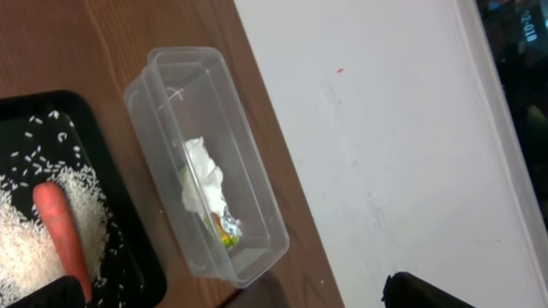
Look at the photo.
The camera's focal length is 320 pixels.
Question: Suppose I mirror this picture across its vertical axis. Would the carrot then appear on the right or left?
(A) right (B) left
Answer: A

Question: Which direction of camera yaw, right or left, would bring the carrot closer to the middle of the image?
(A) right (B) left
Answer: B

